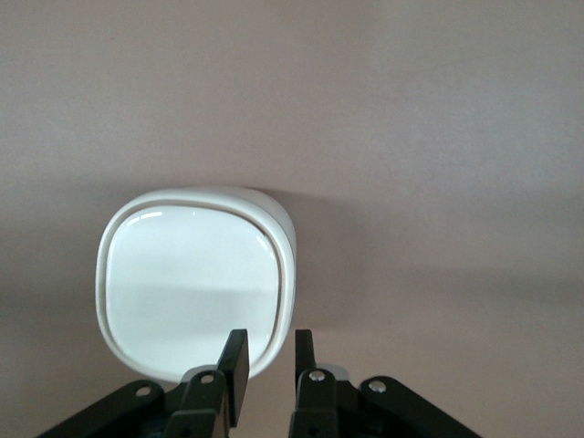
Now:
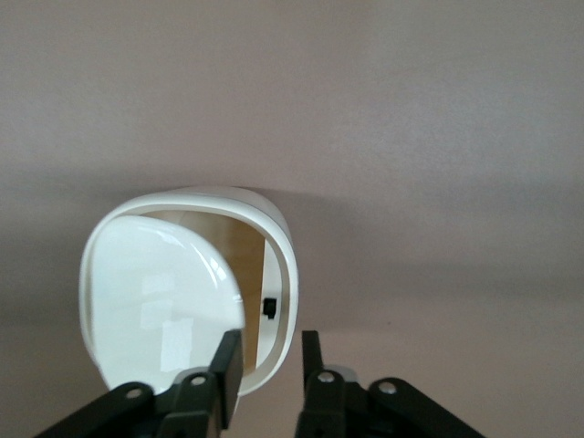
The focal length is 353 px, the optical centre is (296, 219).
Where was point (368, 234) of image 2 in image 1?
[369, 232]
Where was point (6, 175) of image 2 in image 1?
[32, 174]
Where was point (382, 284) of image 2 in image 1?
[383, 281]
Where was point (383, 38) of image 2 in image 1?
[385, 44]
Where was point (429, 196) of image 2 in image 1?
[429, 197]
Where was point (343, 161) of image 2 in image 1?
[346, 163]
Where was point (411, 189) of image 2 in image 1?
[412, 189]
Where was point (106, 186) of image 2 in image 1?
[122, 185]
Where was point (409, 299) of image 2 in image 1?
[409, 297]
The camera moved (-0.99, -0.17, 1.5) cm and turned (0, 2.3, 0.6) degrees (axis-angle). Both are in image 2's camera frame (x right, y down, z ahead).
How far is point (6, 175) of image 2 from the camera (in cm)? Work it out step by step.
In image 1: (32, 174)
Lens distortion: small
Corrected for the turn = (32, 174) rotated by (0, -2.3, -0.6) degrees = (9, 175)
Parallax in x = 9 − 6 = 3 px, too small to triangulate
Estimated depth ≈ 33.1 cm
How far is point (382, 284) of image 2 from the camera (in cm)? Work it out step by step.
In image 1: (383, 281)
Lens distortion: small
Corrected for the turn = (383, 281) rotated by (0, -2.3, -0.6) degrees = (369, 280)
Parallax in x = 369 − 382 = -13 px
Pixels from centre = 369 − 296 = 73 px
Depth = (focal length × move right − pixels from centre × move ahead) / parallax = (353 × (-0.99) − 73 × 1.5) / (-13) = (-349.47 − 109.5) / (-13) = -458.97 / (-13) = 35.3 cm
